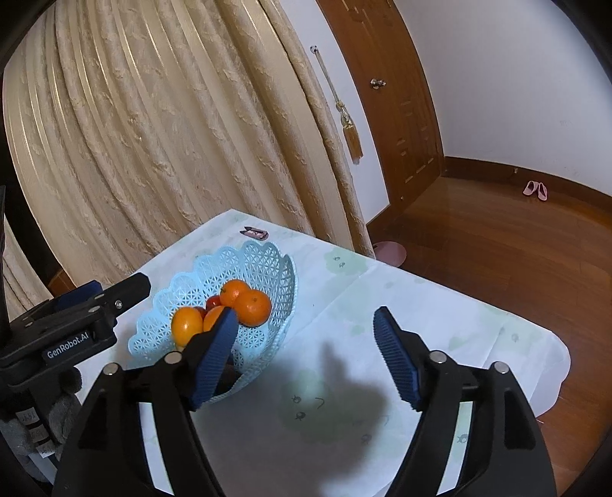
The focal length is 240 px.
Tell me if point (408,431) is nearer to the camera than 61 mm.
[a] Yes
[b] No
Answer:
b
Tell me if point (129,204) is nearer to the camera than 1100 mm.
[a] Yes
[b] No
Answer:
a
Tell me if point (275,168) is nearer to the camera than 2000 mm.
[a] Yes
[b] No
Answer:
a
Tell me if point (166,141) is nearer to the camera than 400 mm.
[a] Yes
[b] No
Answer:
b
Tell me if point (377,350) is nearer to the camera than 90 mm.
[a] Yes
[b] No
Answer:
b
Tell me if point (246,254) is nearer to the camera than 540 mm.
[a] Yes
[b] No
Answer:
a
